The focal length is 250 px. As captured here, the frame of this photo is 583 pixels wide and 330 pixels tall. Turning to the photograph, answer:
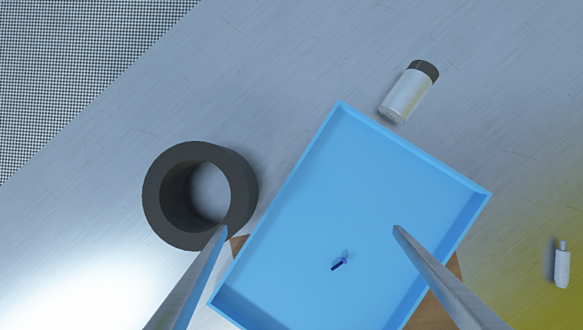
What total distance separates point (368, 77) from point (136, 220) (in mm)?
332

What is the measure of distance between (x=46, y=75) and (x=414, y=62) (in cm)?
187.6

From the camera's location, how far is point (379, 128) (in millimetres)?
270

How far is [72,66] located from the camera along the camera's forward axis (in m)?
1.341

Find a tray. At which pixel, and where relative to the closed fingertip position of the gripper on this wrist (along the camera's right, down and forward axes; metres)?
[352,225], offset (0.061, 0.039, 0.163)

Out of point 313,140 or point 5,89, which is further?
point 5,89

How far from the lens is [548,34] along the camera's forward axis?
0.905 feet

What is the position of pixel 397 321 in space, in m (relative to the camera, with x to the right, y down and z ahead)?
(0.117, 0.173, 0.271)

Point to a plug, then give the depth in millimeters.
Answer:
(562, 265), 261 millimeters

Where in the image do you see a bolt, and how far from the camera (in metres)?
[339, 264], 0.278 metres

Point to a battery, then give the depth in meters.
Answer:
(408,91), 0.253 meters

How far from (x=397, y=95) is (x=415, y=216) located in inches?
5.34

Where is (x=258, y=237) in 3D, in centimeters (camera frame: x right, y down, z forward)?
(-4.0, 8.6, 29.1)

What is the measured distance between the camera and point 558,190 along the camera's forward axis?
272mm

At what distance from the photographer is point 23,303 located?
314 millimetres

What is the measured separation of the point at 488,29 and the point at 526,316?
32.4 centimetres

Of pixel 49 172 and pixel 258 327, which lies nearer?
pixel 258 327

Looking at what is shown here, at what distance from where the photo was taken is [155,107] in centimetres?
30.7

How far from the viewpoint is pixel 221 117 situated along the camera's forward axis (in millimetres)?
300

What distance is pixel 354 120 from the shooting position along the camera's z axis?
0.286 m

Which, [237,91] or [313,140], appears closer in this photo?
[313,140]
